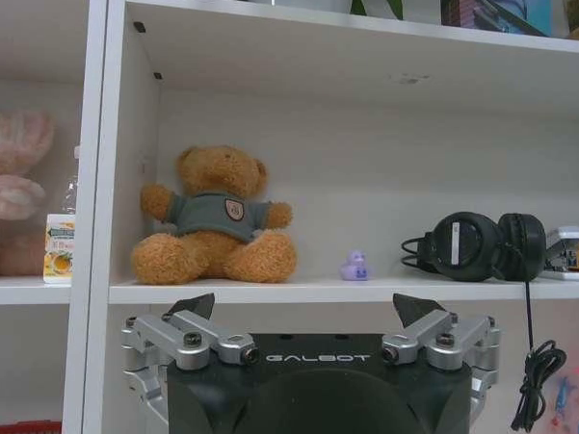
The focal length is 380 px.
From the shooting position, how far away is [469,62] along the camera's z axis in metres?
0.562

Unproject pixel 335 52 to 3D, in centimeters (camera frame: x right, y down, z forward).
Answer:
(6.6, -23.7, 53.8)

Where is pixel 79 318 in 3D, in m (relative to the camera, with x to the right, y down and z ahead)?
(-0.222, 0.107, 0.393)

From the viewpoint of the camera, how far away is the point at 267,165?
68.5 centimetres

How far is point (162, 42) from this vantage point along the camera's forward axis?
51.6 centimetres

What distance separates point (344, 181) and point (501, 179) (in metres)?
0.333

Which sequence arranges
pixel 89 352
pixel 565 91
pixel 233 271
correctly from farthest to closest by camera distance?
pixel 565 91 → pixel 233 271 → pixel 89 352

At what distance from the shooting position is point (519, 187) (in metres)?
0.770

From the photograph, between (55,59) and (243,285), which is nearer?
(243,285)

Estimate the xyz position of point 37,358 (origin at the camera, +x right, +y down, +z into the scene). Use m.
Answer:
(-0.404, 0.227, 0.594)

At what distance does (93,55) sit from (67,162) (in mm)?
271

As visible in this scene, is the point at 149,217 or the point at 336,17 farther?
the point at 149,217

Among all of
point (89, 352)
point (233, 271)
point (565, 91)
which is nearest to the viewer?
point (89, 352)

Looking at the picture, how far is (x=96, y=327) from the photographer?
39.6 centimetres

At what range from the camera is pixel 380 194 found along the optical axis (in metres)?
0.718

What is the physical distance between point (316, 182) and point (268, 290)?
0.315 m

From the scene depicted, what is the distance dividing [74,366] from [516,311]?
0.762 metres

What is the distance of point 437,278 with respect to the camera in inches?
22.37

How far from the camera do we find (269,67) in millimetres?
585

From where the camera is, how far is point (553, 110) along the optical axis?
0.745m

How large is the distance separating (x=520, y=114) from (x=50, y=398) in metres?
1.007

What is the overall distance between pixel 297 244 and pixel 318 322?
0.475 feet

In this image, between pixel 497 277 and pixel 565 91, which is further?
pixel 565 91
